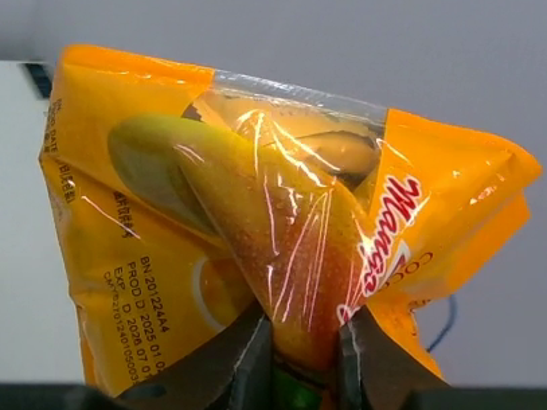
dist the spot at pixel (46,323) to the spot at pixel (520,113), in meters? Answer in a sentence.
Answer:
Going straight from the spot at pixel (46,323) to the spot at pixel (520,113) covers 0.503 m.
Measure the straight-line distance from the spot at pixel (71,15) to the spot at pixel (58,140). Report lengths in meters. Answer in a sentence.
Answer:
The straight-line distance between the spot at pixel (71,15) and the spot at pixel (58,140) is 0.688 m.
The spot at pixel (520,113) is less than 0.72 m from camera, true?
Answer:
Yes
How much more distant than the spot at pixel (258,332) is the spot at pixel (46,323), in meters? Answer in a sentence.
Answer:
The offset in depth of the spot at pixel (46,323) relative to the spot at pixel (258,332) is 0.472 m.
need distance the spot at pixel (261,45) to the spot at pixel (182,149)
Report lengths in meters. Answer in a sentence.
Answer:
The estimated distance from the spot at pixel (182,149) to the spot at pixel (261,45) is 0.411 m.
